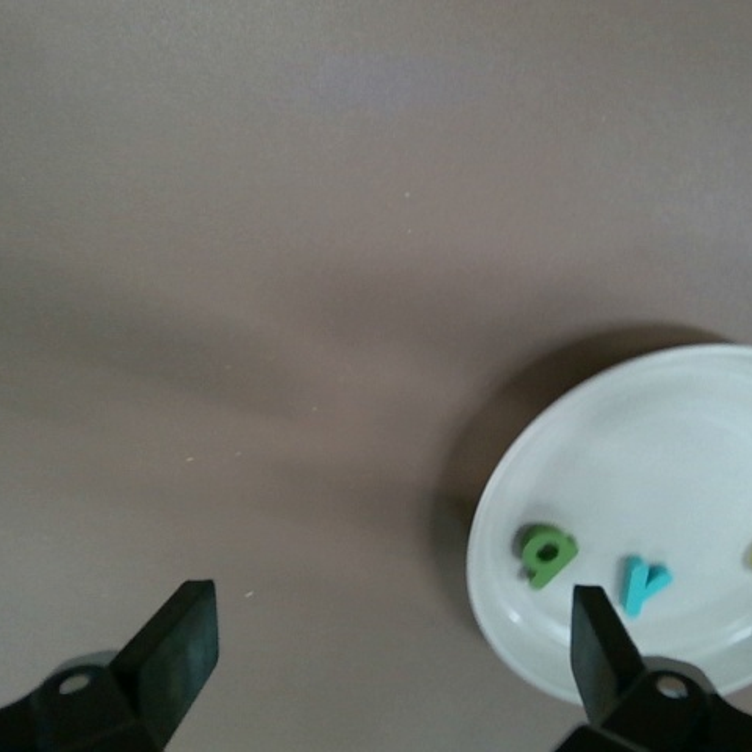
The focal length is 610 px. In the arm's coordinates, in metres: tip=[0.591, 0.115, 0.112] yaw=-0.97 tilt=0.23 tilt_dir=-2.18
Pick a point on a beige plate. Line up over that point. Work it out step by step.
Beige plate: at (686, 470)
Spot straight below the gripper: (391, 427)
Gap right in the image ~ 0.139 m
Gap up in the image ~ -0.026 m
Image right, in the arm's axes = (cos(yaw), sin(yaw)) = (cos(-0.97), sin(-0.97)) = (0.565, -0.825)
Image up, in the arm's axes = (-sin(yaw), cos(yaw)) = (0.825, 0.565)
Move = gap right * image right + gap up * image up = 0.139 * (0.565, -0.825) + (-0.026) * (0.825, 0.565) = (0.057, -0.129) m
Goal = tip + move = (0.591, 0.115) + (0.057, -0.129) = (0.648, -0.014) m
Distance to move = sqrt(0.057**2 + (-0.129)**2) = 0.141 m
Lined up to begin with (within 0.02 m)? 0.141 >= 0.02, so no
